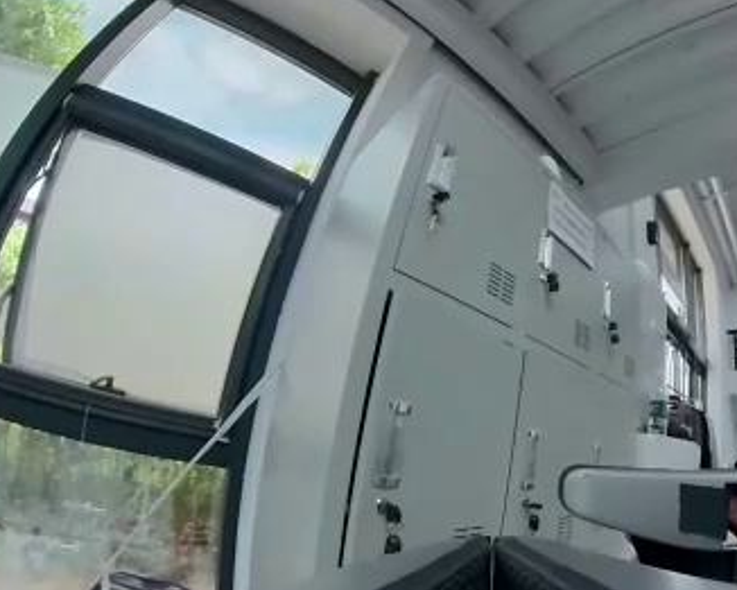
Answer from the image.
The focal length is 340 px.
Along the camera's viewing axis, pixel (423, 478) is 16 inches out.
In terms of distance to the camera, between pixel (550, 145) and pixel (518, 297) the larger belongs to pixel (550, 145).
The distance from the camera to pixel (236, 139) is 49 inches.
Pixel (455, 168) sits 23 inches from the camera.
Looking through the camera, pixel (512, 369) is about 21 inches away.
